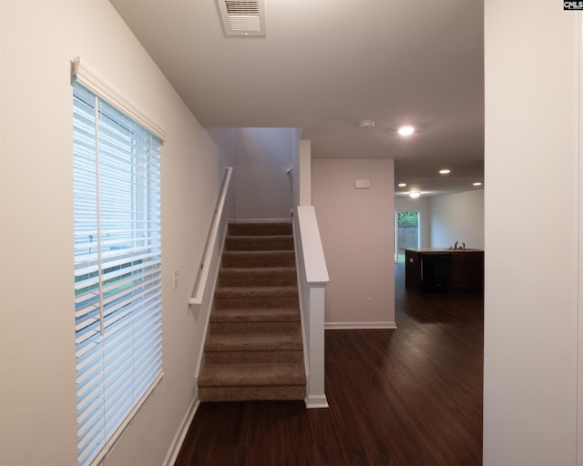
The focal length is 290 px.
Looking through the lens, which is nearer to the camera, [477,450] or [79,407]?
[79,407]

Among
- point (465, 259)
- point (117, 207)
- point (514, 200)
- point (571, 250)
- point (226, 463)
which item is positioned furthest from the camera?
point (465, 259)

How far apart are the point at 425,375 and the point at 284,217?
3.32 meters

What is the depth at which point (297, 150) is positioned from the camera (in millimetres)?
3268

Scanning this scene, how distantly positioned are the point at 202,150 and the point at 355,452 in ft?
8.73

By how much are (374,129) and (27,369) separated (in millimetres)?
2907

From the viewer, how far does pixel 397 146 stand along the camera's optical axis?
3.51 meters

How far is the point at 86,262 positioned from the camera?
1052 mm

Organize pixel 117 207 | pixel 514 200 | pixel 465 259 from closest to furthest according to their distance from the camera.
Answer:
1. pixel 514 200
2. pixel 117 207
3. pixel 465 259

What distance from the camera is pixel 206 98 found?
2.06 metres

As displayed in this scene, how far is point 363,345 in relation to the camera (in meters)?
3.70

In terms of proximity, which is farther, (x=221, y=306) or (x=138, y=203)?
(x=221, y=306)

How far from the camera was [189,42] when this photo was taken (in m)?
1.42

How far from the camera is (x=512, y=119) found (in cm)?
95

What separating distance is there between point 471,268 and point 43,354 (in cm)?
744

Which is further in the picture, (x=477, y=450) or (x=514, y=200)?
(x=477, y=450)

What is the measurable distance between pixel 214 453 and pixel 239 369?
2.34 feet

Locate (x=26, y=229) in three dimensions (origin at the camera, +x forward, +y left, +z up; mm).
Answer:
(789, 726, 9)

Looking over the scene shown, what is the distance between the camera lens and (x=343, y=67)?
1638mm

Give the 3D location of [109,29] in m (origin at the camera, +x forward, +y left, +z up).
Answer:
(1.18, 0.75, 0.84)

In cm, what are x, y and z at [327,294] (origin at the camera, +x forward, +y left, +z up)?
(429, -54, -92)

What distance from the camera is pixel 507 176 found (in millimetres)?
970

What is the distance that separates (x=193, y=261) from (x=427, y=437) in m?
2.18
